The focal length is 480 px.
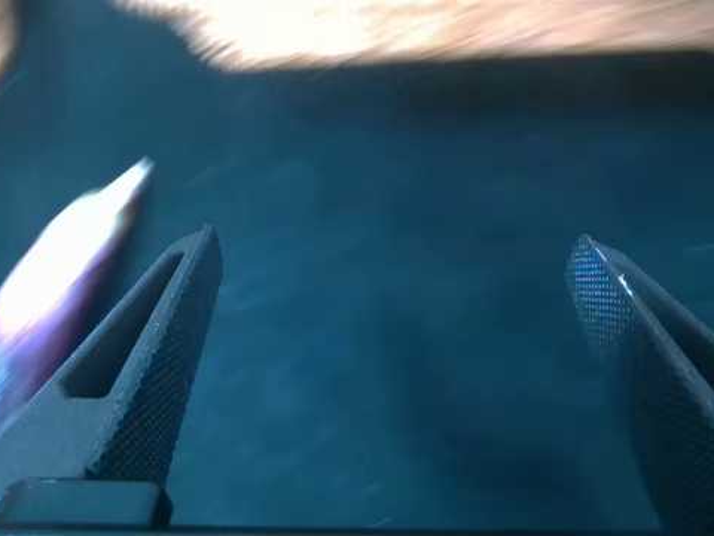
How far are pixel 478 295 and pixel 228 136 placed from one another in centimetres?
13.0

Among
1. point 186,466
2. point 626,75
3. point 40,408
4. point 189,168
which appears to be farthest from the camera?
point 186,466

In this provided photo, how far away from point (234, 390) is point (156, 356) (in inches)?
5.91

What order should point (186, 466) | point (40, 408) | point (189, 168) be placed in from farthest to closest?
1. point (186, 466)
2. point (189, 168)
3. point (40, 408)

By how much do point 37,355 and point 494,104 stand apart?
219 millimetres

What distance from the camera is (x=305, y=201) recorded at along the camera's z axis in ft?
0.698

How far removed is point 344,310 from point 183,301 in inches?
4.78

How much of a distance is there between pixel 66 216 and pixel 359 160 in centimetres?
12.8

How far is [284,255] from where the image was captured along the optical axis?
217 millimetres

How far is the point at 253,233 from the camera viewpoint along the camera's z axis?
0.218 meters

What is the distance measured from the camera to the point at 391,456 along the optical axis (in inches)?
8.81

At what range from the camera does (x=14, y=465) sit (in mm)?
65

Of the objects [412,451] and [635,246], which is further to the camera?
[412,451]

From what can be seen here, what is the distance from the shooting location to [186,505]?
24.1 centimetres

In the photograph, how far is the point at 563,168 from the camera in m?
0.198

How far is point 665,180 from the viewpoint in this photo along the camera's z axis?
19.3cm

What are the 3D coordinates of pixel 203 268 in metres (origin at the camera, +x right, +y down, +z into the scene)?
(-0.036, 0.000, 0.113)

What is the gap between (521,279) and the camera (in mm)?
206

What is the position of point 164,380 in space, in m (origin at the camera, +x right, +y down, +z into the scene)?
(-0.036, 0.021, 0.090)

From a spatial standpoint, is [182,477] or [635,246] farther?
[182,477]

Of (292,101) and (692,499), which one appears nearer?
(692,499)

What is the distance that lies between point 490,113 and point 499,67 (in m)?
0.018

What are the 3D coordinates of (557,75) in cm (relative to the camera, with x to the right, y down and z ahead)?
(8.0, -7.7, 19.3)
